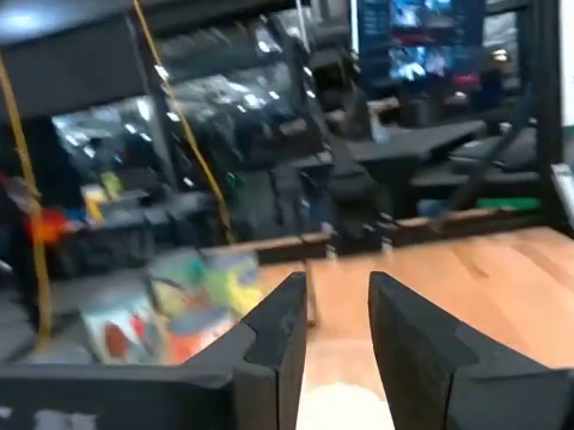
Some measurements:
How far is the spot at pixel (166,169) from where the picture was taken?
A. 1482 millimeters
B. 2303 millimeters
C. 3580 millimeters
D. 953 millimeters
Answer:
C. 3580 millimeters
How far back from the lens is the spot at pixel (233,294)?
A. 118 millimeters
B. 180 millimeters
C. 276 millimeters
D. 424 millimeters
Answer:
D. 424 millimeters
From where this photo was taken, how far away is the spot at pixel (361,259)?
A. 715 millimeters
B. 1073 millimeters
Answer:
A. 715 millimeters
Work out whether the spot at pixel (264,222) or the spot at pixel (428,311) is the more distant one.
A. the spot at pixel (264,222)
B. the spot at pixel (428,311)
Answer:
A. the spot at pixel (264,222)
